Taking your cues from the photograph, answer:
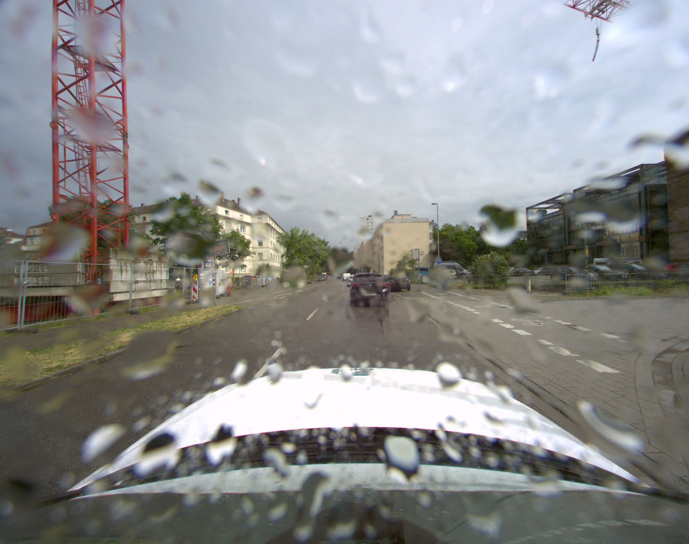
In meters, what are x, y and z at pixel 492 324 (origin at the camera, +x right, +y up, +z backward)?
(3.81, -1.41, -6.86)

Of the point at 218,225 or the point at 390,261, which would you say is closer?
the point at 218,225

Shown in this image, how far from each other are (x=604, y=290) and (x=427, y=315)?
12.4 metres

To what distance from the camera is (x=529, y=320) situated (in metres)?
7.27

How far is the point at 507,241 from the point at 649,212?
24791 millimetres

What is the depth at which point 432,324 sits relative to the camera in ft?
22.9

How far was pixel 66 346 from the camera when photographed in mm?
5530

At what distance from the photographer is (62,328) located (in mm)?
7590

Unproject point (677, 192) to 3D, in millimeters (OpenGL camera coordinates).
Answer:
(45582, 10640, -35806)

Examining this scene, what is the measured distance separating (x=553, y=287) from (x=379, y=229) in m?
57.6

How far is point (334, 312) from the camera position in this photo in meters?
9.79

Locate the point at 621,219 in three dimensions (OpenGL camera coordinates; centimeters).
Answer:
(4513, 843, -4275)

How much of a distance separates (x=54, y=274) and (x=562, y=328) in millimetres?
18525

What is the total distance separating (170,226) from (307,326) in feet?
67.0

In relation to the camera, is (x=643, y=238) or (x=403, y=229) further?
(x=403, y=229)

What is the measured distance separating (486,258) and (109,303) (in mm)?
25734

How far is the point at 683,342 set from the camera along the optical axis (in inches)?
194

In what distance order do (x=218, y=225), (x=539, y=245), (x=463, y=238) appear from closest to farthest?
(x=218, y=225), (x=539, y=245), (x=463, y=238)

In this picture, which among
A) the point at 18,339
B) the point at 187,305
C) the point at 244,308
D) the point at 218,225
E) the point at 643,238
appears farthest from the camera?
the point at 643,238

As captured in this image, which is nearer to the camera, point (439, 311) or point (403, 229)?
point (439, 311)

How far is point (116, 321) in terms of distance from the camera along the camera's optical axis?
8773 millimetres

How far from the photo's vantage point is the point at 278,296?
61.6 feet

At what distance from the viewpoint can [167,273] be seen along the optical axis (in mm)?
15463
